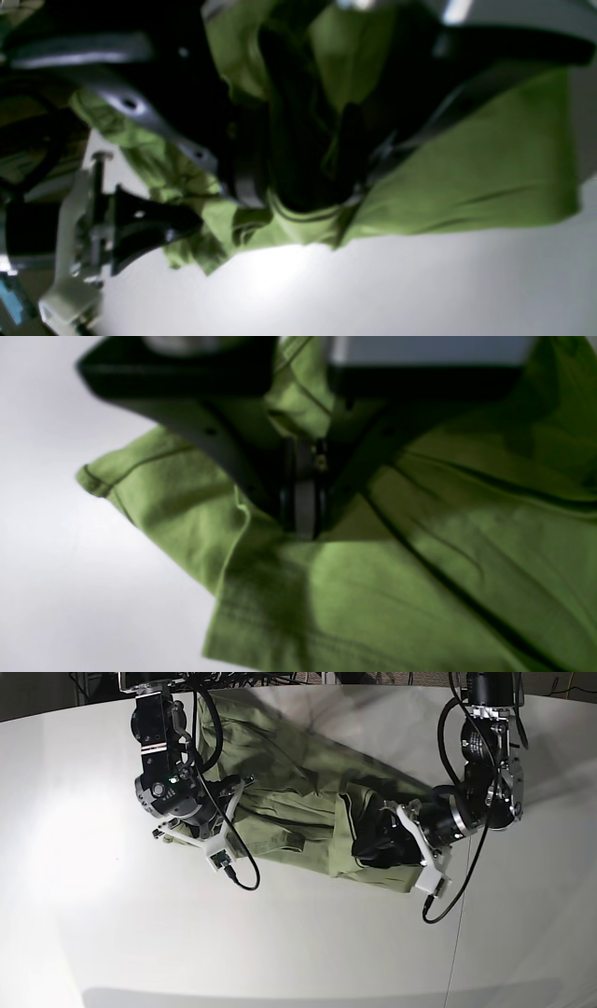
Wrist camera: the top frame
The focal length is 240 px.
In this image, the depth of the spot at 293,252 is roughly 9 inches.
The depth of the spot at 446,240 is 6 inches.
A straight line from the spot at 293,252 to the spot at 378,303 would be 3 inches long.
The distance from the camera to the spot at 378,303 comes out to 8 inches.
